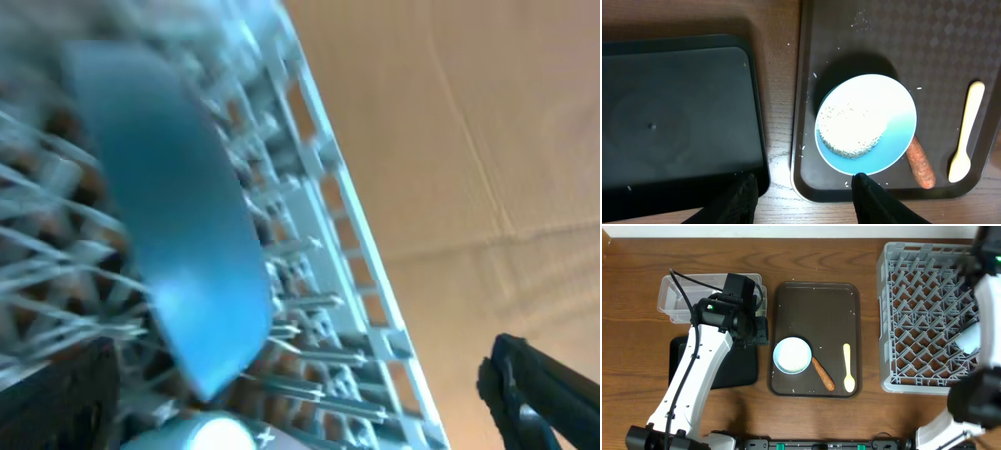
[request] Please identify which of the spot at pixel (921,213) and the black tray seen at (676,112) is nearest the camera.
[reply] The black tray seen at (676,112)
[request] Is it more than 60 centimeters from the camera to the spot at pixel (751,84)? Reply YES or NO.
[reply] NO
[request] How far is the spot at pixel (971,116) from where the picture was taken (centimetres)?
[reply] 29.8 centimeters
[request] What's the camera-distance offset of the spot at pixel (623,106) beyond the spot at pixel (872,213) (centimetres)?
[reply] 15.9 centimeters
